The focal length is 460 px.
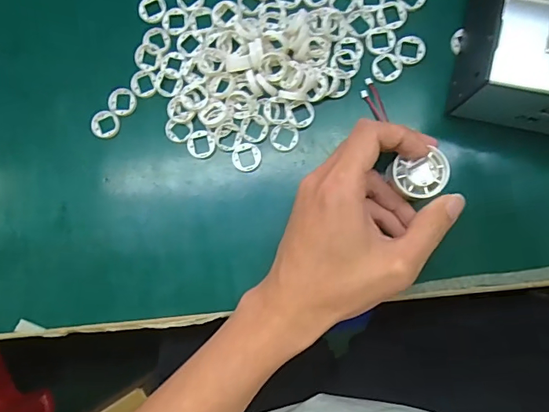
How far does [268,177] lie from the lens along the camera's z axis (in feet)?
1.175

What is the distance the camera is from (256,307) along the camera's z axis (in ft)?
1.044

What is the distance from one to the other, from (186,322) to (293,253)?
0.368ft

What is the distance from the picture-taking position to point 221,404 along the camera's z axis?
0.311m

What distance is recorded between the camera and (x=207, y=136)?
1.176ft

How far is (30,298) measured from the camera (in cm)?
36.0

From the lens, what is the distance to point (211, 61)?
1.179 ft

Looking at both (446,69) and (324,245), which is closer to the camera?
(324,245)

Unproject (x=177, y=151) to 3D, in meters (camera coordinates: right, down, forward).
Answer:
(-0.077, -0.043, 0.363)

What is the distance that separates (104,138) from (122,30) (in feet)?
0.300

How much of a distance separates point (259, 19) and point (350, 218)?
187mm

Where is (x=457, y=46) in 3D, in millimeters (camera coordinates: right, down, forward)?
(139, -122, 352)

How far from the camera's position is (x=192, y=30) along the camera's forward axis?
0.368 metres

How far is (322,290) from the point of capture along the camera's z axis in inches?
11.52

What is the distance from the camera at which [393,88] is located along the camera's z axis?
0.365 metres

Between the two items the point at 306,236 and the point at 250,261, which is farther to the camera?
the point at 250,261

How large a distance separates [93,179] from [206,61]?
0.432 ft

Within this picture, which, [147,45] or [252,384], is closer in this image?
[252,384]

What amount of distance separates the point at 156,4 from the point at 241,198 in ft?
0.575

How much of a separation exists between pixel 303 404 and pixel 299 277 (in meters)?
0.187

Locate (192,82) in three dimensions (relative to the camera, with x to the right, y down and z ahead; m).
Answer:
(-0.065, -0.098, 0.360)
